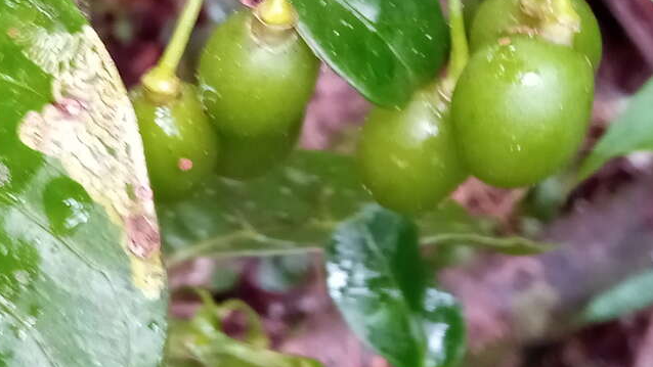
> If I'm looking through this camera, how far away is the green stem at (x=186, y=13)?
approximately 20.9cm
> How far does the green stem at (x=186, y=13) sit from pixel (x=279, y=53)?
approximately 1.3cm
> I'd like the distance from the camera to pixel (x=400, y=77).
approximately 21.4cm
